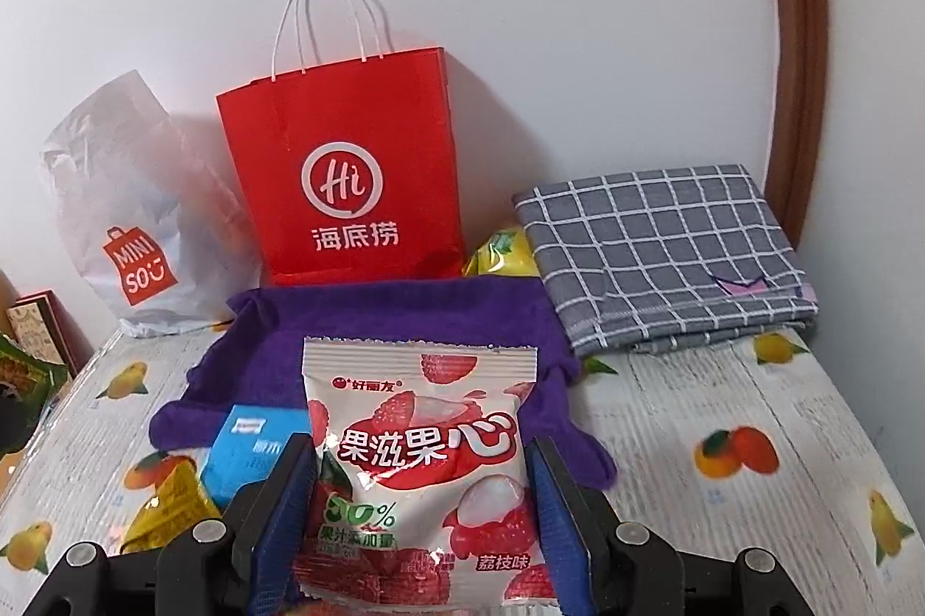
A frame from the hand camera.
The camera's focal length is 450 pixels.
Checking the glossy pink-and-white lychee candy pouch against the grey checked cloth, the one with less depth is the glossy pink-and-white lychee candy pouch.
Between the stiff red paper bag at pixel x=340, y=151 and the blue box, the object deeper in the scene is the stiff red paper bag.
The real-world width of the glossy pink-and-white lychee candy pouch is close to 49 mm.
